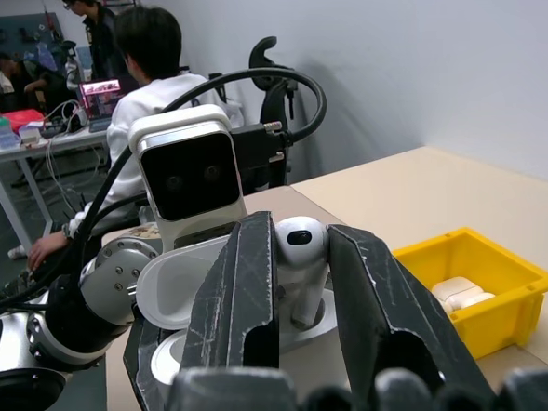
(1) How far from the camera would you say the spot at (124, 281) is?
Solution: 23.6 cm
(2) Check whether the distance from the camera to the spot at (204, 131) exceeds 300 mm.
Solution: no
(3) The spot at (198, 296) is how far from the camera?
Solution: 6.6 cm
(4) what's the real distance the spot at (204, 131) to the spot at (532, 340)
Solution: 37.7 cm
